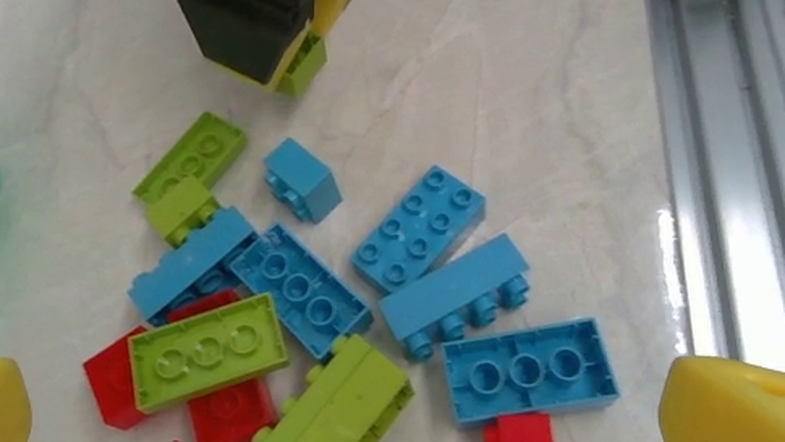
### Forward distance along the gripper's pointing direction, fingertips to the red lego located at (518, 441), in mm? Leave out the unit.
94

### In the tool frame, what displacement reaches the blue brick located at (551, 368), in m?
0.083 right; 0.114 down; 0.119 forward

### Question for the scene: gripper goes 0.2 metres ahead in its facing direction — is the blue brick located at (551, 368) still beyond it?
No

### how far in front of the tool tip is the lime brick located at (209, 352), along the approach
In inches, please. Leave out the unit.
5.5

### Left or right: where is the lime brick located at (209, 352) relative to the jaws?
left

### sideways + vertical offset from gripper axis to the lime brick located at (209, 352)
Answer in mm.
56 left; 124 down

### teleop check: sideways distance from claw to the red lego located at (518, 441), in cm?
6.5 right

